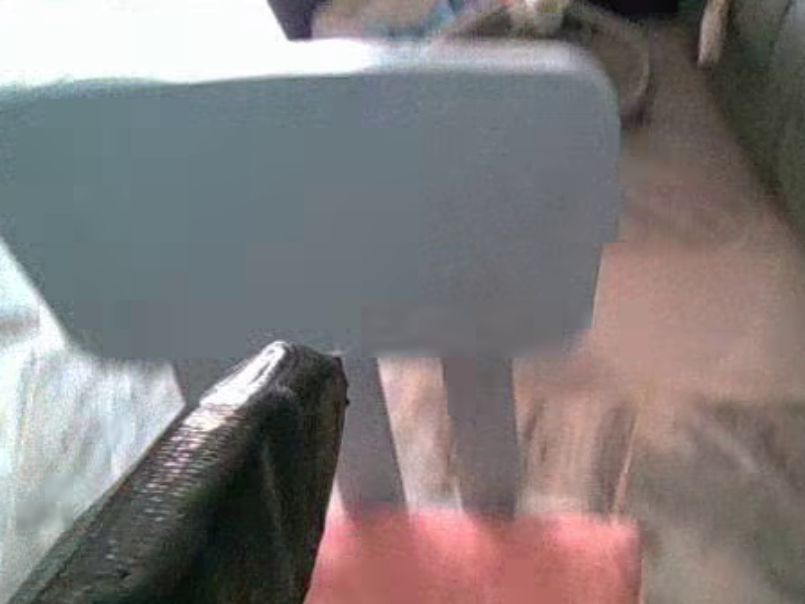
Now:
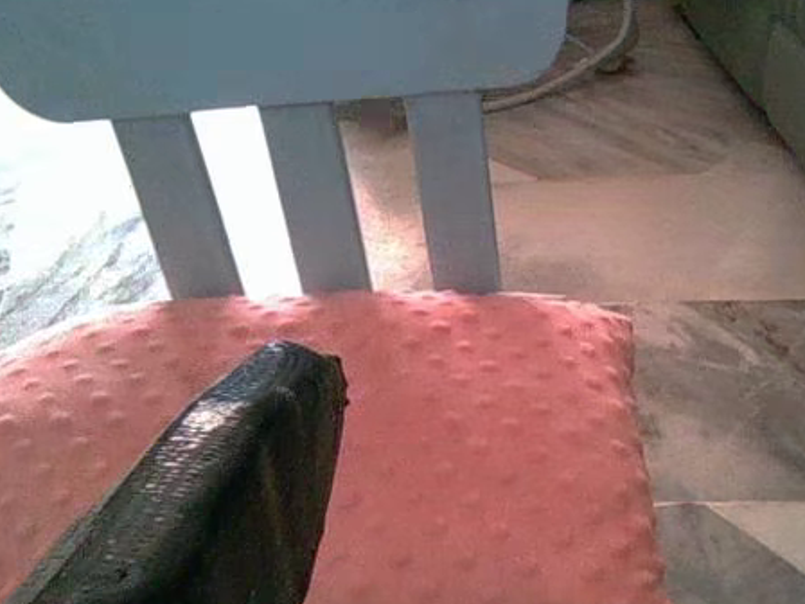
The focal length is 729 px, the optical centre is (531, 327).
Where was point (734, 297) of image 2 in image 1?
[737, 398]
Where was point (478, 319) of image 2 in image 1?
[500, 575]
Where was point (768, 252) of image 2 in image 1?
[772, 349]
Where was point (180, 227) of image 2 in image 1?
hidden
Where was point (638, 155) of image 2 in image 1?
[651, 227]
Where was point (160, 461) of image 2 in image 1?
on the gripper
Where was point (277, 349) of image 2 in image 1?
on the gripper
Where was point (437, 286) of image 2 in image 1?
[461, 511]
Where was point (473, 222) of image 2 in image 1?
[496, 463]
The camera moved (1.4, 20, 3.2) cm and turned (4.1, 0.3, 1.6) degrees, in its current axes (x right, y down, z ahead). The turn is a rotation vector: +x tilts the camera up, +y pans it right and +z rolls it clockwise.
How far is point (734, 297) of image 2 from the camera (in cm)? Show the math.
Match in image 1: (737, 398)
Lens distortion: small
Without the rotation = (737, 398) rotated by (-4.1, -0.3, -1.6) degrees = (737, 445)
Shift in y = 445 - 297 = 148 px
Pixels from centre = 445 - 327 = 118 px
Depth = (focal length × move down - pixels from centre × move ahead) / shift = (729 × 20 - 118 × 3.2) / 148 = (14580 - 377.6) / 148 = 14202.4 / 148 = 96.0 cm
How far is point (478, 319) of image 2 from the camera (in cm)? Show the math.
Match in image 1: (500, 575)
Lens distortion: small
Without the rotation = (500, 575) rotated by (-4.1, -0.3, -1.6) degrees = (503, 636)
Shift in y = 636 - 319 = 317 px
Pixels from centre = 636 - 327 = 309 px
Depth = (focal length × move down - pixels from centre × move ahead) / shift = (729 × 20 - 309 × 3.2) / 317 = (14580 - 988.8) / 317 = 13591.2 / 317 = 42.9 cm
